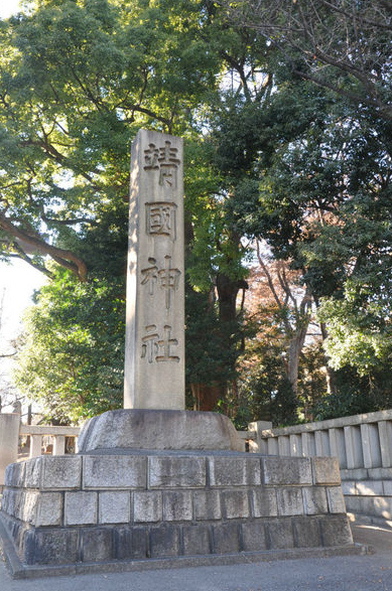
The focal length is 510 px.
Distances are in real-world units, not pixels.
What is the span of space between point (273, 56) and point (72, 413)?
10.1m

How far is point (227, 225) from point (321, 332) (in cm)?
727

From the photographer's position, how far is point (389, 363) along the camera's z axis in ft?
34.1

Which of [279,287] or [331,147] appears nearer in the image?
[331,147]

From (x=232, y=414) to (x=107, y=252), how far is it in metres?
5.83

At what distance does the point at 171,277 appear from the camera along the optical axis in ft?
17.3

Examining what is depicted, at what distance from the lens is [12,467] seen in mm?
5030

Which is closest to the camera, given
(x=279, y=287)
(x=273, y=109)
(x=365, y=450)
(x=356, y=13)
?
(x=365, y=450)

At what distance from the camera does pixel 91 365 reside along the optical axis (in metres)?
12.8

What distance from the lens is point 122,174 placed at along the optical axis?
523 inches

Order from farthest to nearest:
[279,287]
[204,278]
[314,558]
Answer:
[279,287], [204,278], [314,558]

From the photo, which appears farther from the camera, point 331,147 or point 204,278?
point 204,278

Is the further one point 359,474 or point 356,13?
point 356,13

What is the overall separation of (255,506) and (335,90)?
23.9 feet

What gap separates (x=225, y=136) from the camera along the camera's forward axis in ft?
35.3

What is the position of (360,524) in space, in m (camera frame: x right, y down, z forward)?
(2.02, 2.81, 6.22)

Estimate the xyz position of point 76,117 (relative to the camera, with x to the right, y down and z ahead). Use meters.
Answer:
(-3.01, -4.48, 12.75)

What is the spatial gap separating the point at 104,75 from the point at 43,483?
10.6m

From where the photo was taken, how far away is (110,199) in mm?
13007

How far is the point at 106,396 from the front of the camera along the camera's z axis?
11.8 metres

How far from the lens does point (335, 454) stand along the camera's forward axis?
7192mm

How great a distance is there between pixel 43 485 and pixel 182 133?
11.7 meters

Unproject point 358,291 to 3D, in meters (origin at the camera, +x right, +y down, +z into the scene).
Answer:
(2.59, -0.06, 8.08)
